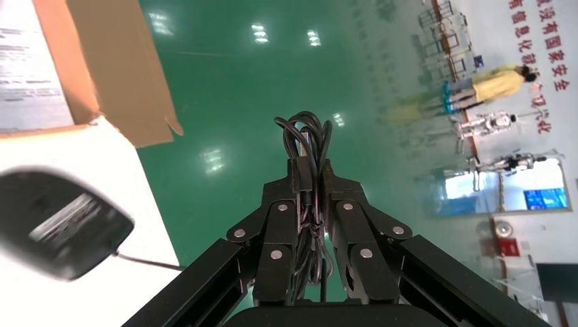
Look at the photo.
Depth comparison of point (97, 86) and point (498, 163): the farther is point (498, 163).
The range from the camera to point (65, 159) is 36.9 centimeters.
Between point (243, 128) and point (20, 277), the one that lies farther from the camera is point (243, 128).
The Euclidean distance from point (243, 128) to point (498, 163) measures 399.4 centimeters.
Between point (232, 276) and point (464, 27), the one more in the foreground is point (232, 276).
